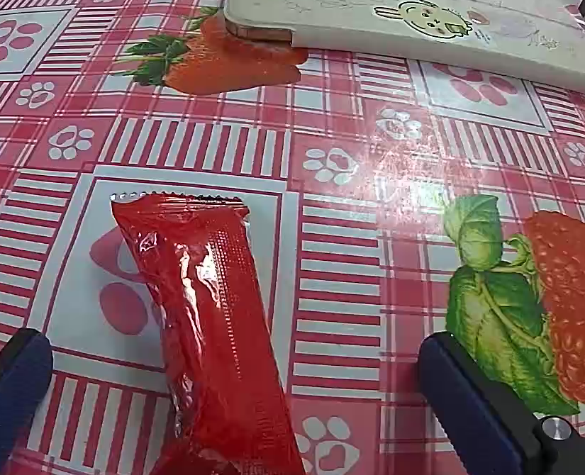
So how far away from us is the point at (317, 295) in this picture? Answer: 12.5 cm
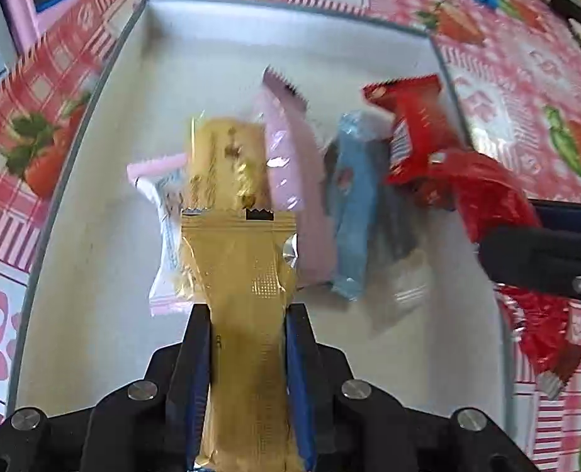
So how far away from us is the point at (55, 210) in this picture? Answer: 14.4 cm
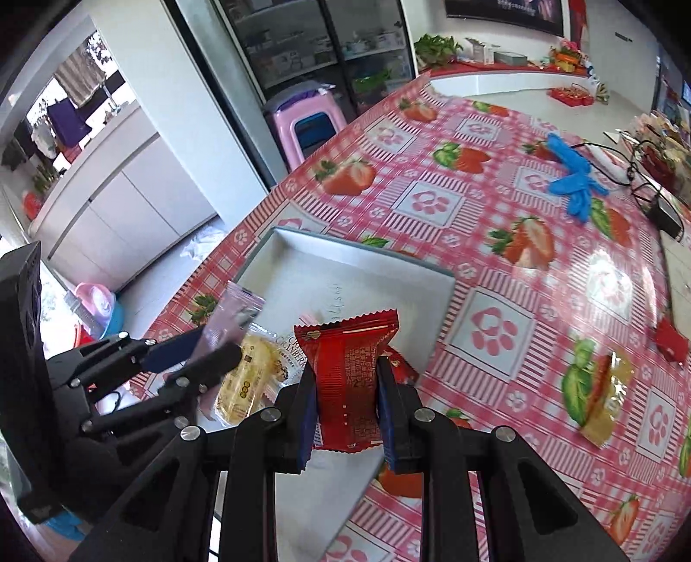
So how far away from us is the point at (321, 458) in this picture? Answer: 19.1 cm
